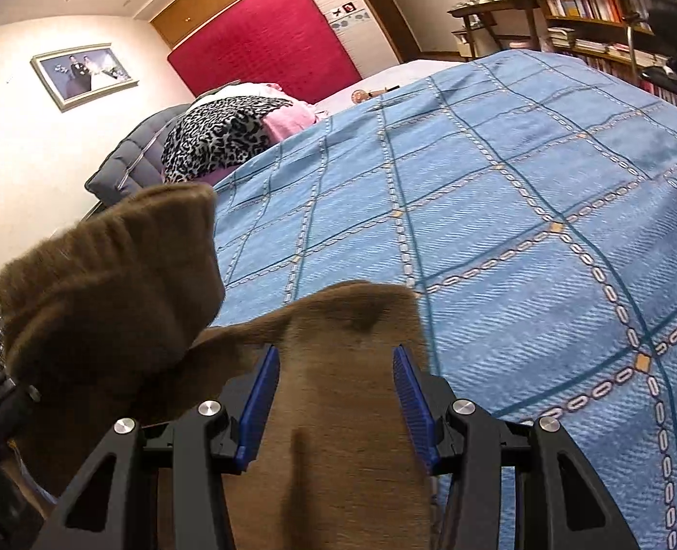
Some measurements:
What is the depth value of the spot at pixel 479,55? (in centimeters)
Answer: 230
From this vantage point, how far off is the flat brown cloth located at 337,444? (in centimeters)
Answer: 12
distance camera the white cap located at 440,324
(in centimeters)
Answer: Not in view.
